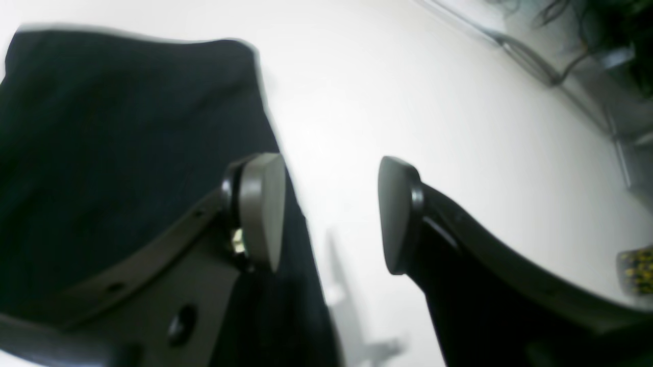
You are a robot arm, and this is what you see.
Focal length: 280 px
How far does the spot at pixel (599, 288) lie from the point of view of this shot in centimeters?
Answer:
37.8 cm
whats closer to the camera the black T-shirt at (102, 153) or the spot at pixel (326, 120)
Answer:
the black T-shirt at (102, 153)
Distance of the spot at pixel (416, 154) from the lens in centimeters?
Answer:
31.1 cm
distance from camera to the spot at pixel (413, 333) in centimeters?
Answer:
24.1 cm
From the viewpoint of this shot, is the spot at pixel (183, 112) under 10 cm away?
Answer:
no
